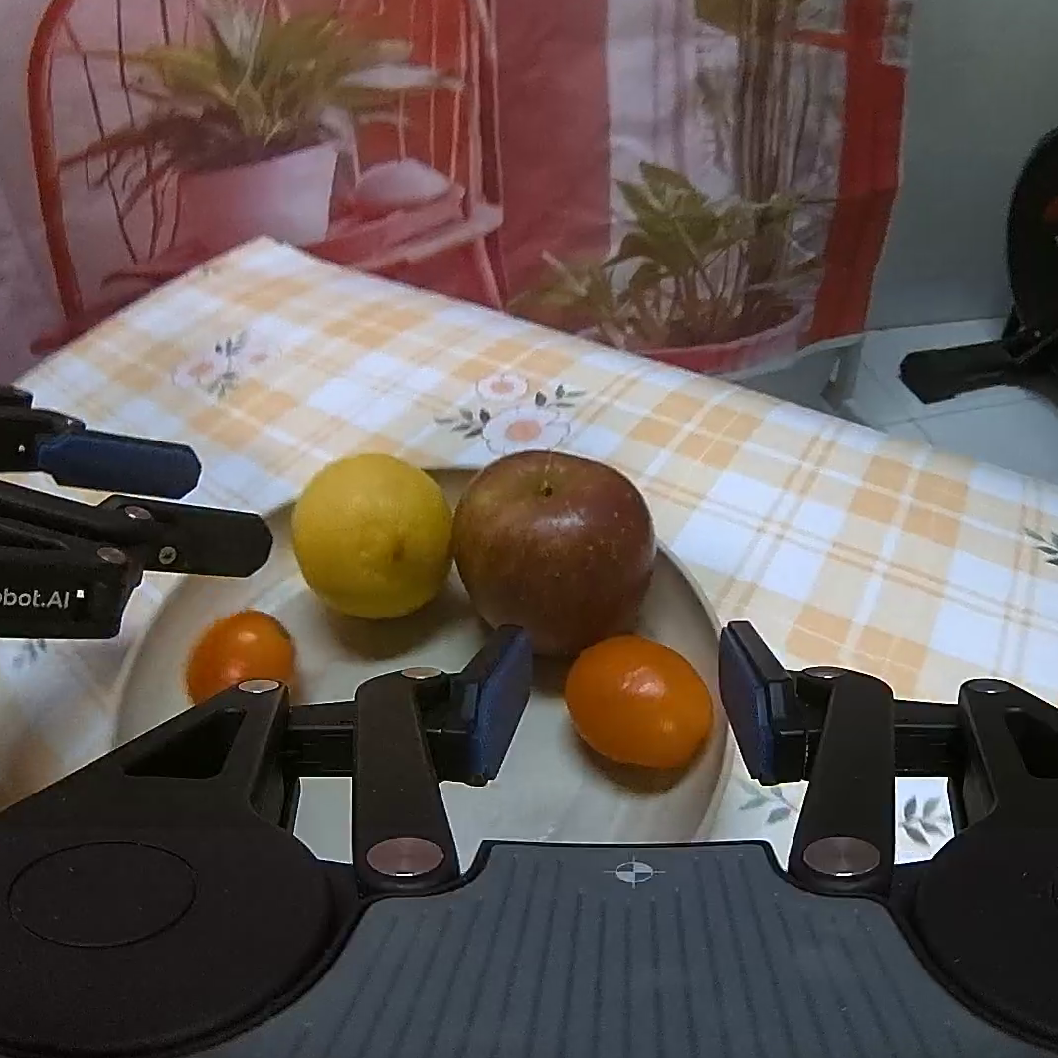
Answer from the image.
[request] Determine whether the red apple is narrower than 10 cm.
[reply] yes
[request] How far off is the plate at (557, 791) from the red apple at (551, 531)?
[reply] ~7.7 cm
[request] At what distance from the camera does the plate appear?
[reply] ~20.4 cm
